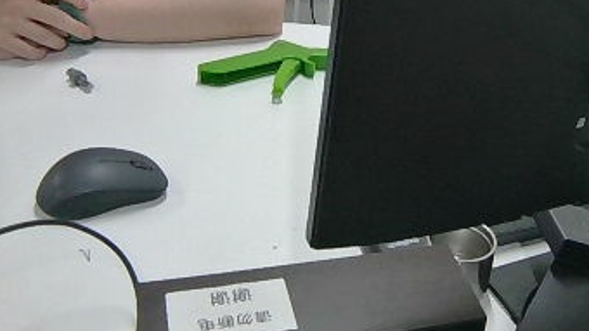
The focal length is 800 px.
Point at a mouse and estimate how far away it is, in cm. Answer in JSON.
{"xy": [97, 179], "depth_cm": 69.7}
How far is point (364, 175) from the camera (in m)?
0.468
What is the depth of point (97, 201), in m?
0.695
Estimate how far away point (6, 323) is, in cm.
58.2
